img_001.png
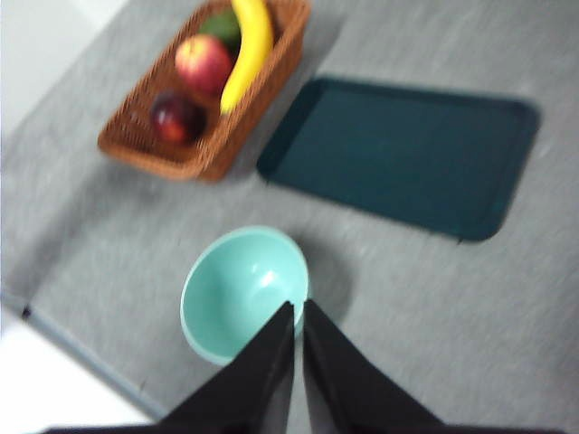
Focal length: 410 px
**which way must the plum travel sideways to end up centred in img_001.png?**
right

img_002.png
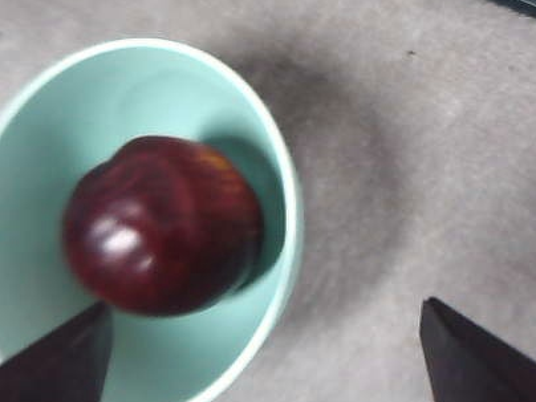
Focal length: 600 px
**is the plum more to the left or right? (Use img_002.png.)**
left

